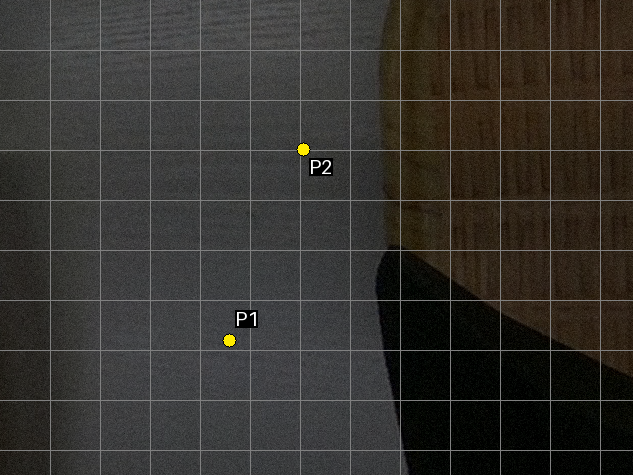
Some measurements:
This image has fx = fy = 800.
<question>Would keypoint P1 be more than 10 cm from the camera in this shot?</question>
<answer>Yes</answer>
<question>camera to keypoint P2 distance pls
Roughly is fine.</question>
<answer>It's 27 cm away.</answer>
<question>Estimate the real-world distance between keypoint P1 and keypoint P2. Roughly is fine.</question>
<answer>Somewhere around 8 cm.</answer>
